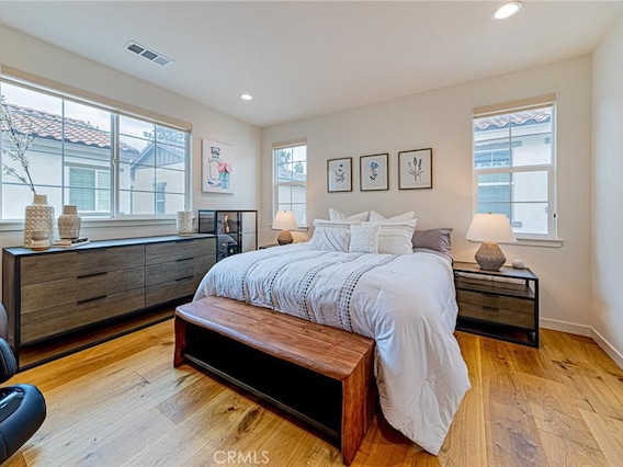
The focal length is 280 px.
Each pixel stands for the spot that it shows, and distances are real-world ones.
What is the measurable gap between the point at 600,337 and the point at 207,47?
423cm

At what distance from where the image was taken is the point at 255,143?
462 cm

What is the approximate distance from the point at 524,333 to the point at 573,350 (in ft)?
1.18

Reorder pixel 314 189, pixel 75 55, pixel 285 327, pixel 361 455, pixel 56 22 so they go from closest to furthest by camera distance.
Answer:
pixel 361 455, pixel 285 327, pixel 56 22, pixel 75 55, pixel 314 189

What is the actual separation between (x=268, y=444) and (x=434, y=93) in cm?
369

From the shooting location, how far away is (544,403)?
1722 mm

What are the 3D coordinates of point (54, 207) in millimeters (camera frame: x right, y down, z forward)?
(-2325, -234, 2389)

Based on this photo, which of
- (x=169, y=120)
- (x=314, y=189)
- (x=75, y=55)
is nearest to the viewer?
(x=75, y=55)

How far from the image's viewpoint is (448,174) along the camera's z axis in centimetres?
326

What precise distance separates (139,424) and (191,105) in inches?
137

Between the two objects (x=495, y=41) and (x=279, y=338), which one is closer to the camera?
(x=279, y=338)

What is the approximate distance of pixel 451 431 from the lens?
58.8 inches

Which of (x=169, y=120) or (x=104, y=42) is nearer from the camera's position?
(x=104, y=42)

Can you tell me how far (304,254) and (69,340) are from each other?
221 centimetres

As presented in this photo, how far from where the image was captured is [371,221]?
334 centimetres

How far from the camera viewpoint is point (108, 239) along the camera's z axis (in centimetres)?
277

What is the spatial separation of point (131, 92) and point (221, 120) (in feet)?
4.10

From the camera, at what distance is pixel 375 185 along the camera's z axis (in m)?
3.70

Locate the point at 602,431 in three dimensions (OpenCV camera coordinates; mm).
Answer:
(1506, 1026, 1515)

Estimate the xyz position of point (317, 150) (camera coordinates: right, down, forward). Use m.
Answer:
(0.08, -1.24, 4.16)

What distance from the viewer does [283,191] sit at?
15.1ft

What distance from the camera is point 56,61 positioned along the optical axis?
7.80 feet

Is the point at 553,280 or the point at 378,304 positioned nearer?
the point at 378,304
